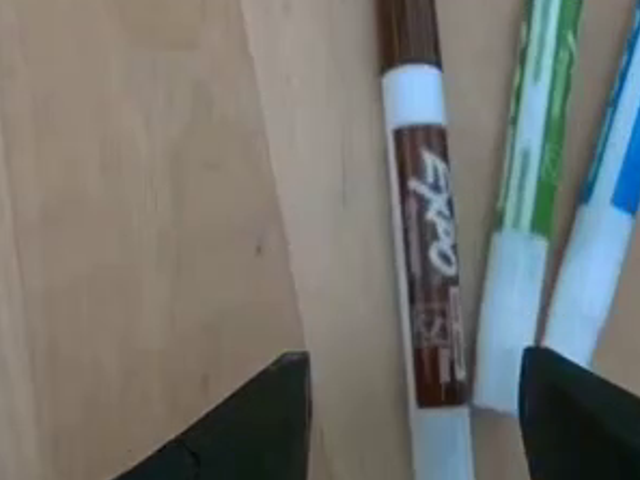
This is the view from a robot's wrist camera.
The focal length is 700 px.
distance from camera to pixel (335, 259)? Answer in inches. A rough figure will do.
5
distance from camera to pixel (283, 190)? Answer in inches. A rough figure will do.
5
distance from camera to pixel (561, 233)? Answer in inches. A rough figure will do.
5
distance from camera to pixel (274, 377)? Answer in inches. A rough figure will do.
4
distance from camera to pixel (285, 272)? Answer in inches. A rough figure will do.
5
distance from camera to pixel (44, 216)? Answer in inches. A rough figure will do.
5
